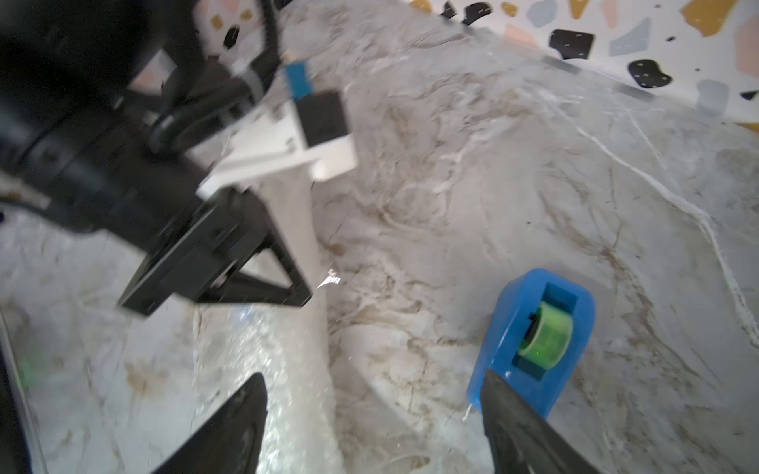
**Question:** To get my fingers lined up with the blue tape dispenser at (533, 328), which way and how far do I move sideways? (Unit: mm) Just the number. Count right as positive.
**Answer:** 120

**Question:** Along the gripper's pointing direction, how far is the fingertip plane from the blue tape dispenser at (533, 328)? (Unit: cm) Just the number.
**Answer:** 8.9

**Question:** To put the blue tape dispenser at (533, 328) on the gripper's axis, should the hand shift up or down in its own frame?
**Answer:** down

